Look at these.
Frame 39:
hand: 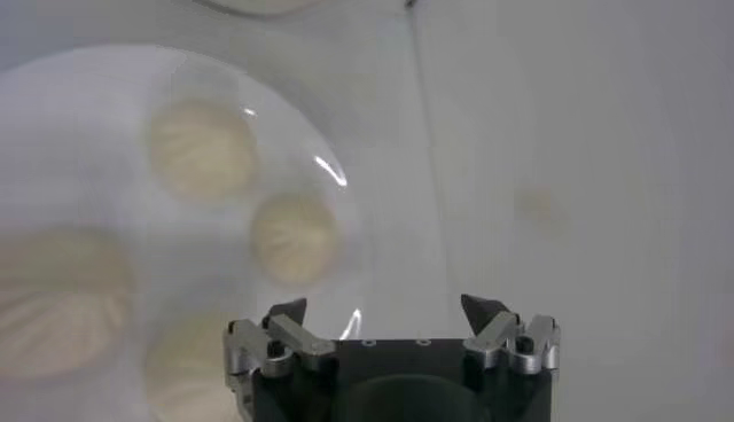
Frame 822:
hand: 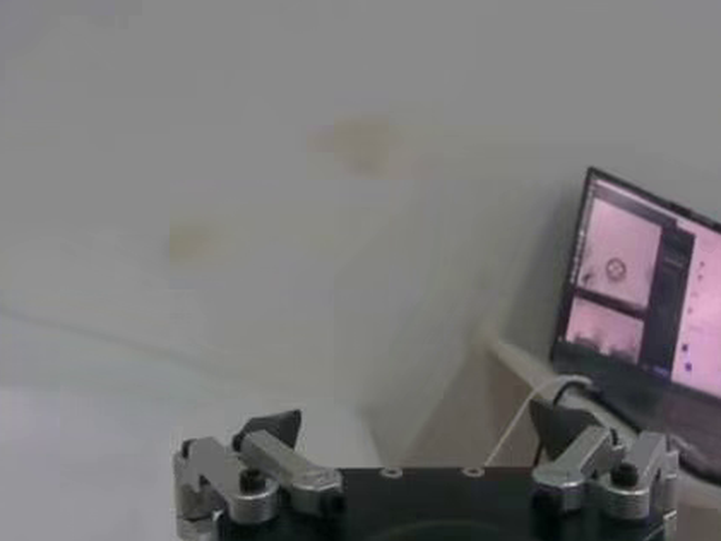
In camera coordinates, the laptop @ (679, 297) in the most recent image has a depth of 71 cm.
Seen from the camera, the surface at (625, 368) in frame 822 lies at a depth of 67 cm.
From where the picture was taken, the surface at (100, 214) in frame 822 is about 65 cm away.
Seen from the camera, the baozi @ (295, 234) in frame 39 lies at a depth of 35 cm.
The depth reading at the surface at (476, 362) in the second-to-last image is 15 cm.
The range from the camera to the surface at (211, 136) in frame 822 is 66 cm.
